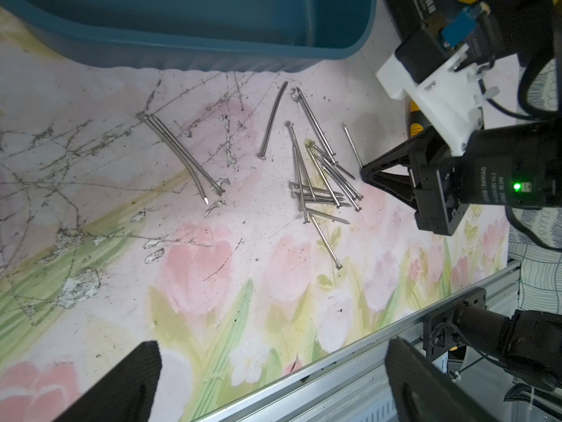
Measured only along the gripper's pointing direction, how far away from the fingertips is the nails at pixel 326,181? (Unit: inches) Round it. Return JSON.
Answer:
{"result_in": 7}
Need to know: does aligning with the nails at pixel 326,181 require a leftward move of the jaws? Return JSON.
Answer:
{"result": false}
